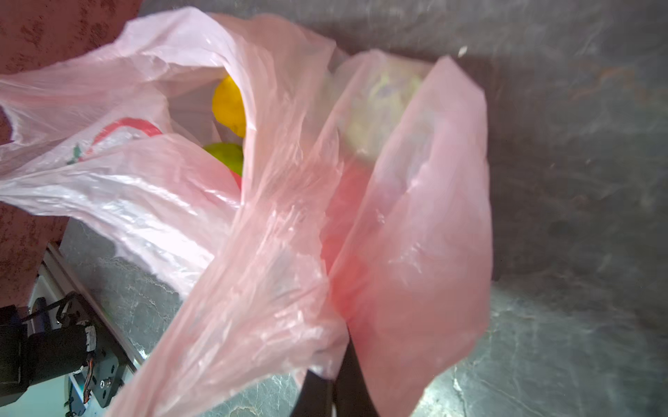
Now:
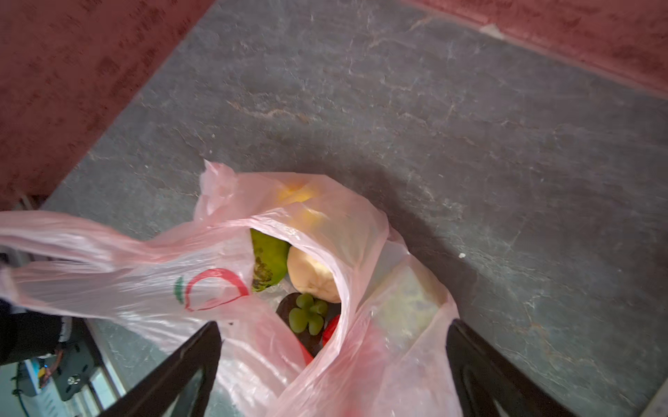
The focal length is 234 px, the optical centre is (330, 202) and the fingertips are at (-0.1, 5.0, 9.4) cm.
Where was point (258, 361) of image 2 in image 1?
[153, 194]
